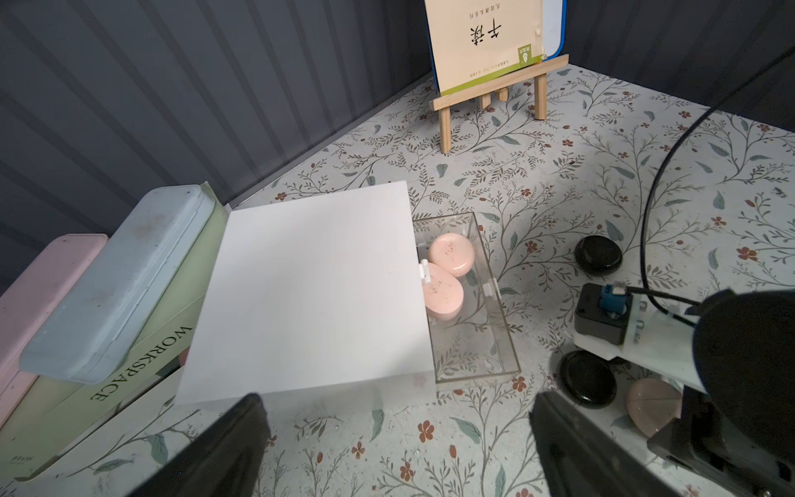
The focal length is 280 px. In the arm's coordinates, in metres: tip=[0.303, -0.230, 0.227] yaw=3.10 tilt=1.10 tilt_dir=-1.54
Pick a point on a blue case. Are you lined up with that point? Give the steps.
Blue case: at (78, 347)
Where the gripper would land if lowered straight down: (430, 442)
Offset right in the picture ~ -0.280 m
Offset up in the picture ~ 0.059 m
Picture right, in the arm's axes = (cos(yaw), sin(yaw)) = (cos(3.10), sin(3.10)) = (-0.999, 0.042)
Picture up, in the arm's axes = (-sin(yaw), cos(yaw)) = (-0.042, -0.999)
Move = offset right * picture right + offset up * picture up = -0.280 * (-0.999, 0.042) + 0.059 * (-0.042, -0.999) = (0.277, -0.071) m
Target = tip + move = (0.303, -0.230) + (0.277, -0.071) = (0.580, -0.301) m
Distance to move = sqrt(0.277**2 + (-0.071)**2) = 0.286 m
Lined up (within 0.02 m)? 0.286 >= 0.02, so no
